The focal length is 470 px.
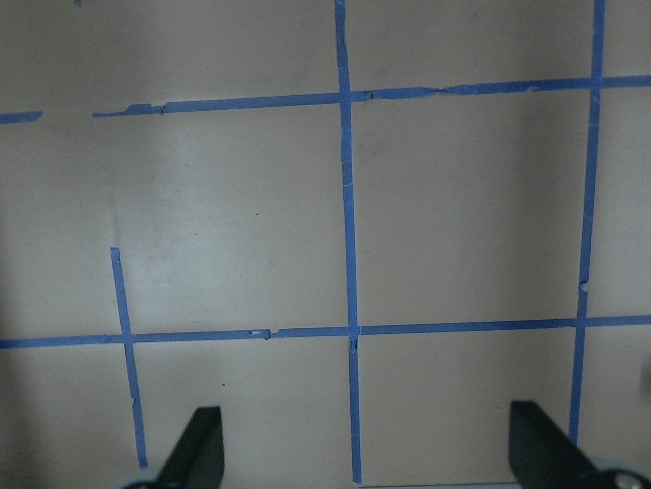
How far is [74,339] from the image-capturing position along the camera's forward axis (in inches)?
20.49

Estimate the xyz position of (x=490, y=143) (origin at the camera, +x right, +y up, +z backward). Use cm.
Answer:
(16.0, 9.9, -46.3)

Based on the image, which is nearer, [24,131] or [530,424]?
[530,424]

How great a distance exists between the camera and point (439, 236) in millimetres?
484

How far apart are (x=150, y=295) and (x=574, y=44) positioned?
49.1 cm

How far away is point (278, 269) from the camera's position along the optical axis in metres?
0.497

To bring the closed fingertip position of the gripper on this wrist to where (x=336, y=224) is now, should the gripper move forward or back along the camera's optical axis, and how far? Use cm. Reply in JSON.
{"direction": "forward", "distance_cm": 32.4}

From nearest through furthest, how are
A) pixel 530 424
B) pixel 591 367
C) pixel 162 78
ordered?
pixel 530 424
pixel 162 78
pixel 591 367

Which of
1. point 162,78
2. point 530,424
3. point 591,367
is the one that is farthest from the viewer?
point 591,367

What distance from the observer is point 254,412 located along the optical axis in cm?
53.1

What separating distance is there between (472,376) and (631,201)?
240mm

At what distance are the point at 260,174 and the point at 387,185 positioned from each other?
0.418 feet

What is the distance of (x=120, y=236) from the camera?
495 millimetres

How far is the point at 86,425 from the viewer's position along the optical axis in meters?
0.542

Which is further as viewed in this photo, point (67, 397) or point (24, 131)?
point (67, 397)

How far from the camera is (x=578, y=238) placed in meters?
0.479

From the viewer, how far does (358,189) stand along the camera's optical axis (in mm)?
477

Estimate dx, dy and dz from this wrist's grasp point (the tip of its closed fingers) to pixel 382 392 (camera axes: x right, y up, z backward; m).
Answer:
(0.049, -0.105, -0.361)

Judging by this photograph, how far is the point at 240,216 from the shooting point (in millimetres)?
486

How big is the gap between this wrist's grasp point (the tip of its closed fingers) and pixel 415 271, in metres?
0.342

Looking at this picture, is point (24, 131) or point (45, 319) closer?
point (24, 131)

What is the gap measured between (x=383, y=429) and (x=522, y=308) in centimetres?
20.2

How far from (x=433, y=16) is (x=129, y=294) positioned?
0.415 metres

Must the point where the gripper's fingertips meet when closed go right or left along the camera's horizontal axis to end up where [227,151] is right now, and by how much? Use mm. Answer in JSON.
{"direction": "left", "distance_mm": 112}

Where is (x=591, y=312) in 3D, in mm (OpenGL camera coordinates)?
(276, -71, -494)

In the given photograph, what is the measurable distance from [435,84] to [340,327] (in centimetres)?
26.4

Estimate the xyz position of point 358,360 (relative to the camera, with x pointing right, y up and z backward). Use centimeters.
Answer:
(3.4, -12.5, -51.4)
